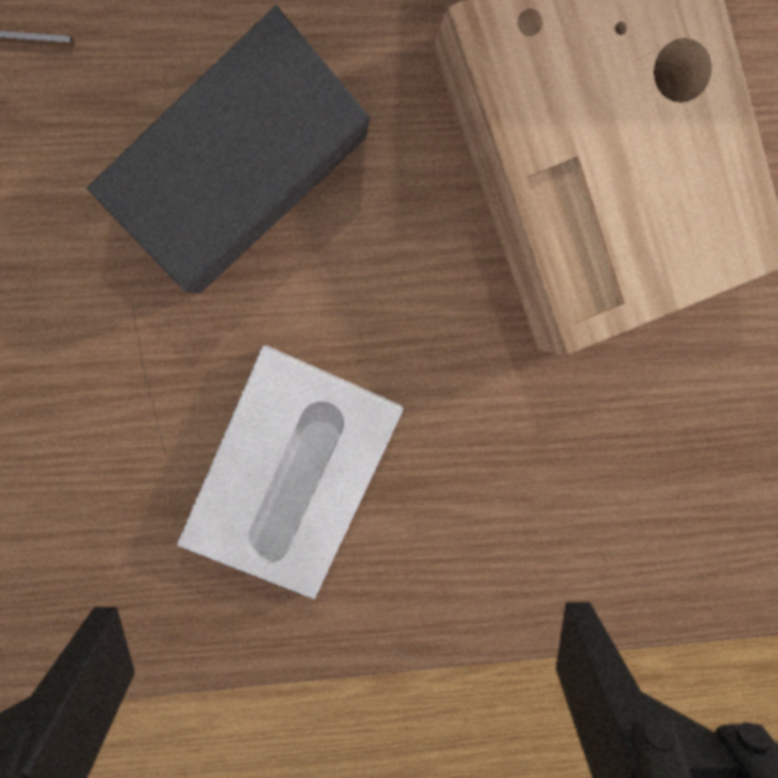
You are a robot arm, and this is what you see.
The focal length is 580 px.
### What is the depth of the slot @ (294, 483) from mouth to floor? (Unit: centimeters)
~0.8 centimetres

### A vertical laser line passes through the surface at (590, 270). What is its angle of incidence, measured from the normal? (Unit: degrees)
~0°

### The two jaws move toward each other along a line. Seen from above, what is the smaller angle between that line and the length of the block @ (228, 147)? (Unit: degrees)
~41°

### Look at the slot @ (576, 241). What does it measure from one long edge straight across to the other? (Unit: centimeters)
~1.9 centimetres

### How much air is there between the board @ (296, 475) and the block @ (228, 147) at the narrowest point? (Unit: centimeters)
~3.0 centimetres

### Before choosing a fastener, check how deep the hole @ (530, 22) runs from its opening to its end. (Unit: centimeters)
~0.5 centimetres

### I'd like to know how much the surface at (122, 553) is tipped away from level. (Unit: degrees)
~0°

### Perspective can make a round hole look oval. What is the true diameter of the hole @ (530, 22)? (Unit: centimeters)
~0.8 centimetres

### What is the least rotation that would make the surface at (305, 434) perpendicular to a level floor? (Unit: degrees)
~90°

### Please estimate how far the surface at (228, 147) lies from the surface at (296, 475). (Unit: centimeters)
~12.0 centimetres

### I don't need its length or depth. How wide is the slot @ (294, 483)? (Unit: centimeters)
~1.7 centimetres

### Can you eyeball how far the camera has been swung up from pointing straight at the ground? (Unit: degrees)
~10°

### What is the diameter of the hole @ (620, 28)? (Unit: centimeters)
~0.4 centimetres

